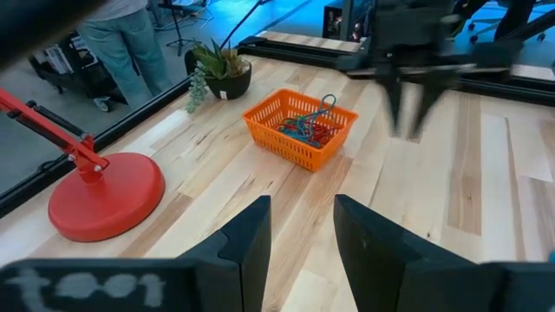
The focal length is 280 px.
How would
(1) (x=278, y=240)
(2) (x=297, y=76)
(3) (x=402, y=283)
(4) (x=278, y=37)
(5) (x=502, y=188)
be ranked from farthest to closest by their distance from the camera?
(4) (x=278, y=37), (2) (x=297, y=76), (5) (x=502, y=188), (1) (x=278, y=240), (3) (x=402, y=283)

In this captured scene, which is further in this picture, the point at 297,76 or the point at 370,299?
the point at 297,76

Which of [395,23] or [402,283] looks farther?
[395,23]

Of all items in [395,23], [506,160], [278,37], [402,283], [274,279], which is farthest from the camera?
[278,37]

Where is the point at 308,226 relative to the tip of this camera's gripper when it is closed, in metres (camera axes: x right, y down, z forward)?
(0.027, 0.067, 0.247)

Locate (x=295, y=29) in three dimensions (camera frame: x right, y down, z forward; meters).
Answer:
(0.183, -1.494, 3.220)

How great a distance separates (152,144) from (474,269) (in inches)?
20.66

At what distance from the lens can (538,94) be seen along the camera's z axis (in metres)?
0.534

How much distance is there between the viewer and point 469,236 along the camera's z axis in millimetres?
336

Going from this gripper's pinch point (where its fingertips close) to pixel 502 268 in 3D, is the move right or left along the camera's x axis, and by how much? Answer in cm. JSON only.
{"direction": "right", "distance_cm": 2.0}

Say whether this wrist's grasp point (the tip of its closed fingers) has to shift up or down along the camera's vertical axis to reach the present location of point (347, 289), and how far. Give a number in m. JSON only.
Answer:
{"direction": "down", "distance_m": 0.120}

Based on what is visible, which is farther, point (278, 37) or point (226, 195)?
point (278, 37)

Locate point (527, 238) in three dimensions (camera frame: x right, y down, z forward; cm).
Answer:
(29.5, 9.5, 32.9)

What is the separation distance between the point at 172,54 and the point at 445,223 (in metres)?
3.271

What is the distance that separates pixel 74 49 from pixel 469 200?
103.08 inches

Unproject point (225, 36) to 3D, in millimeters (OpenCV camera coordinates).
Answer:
(-648, -1456, 3338)

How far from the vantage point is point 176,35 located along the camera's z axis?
345.1 cm

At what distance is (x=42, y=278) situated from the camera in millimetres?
35

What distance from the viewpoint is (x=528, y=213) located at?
35.5cm

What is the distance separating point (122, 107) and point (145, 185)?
217.3 cm

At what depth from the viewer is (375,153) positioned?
1.483ft

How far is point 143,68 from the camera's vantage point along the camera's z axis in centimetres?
189.9

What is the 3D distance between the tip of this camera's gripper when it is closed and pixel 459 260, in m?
0.057

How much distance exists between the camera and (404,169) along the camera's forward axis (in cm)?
42.4

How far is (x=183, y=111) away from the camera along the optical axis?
0.576 metres

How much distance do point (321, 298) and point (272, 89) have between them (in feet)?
1.488

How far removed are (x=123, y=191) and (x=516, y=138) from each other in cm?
62.0
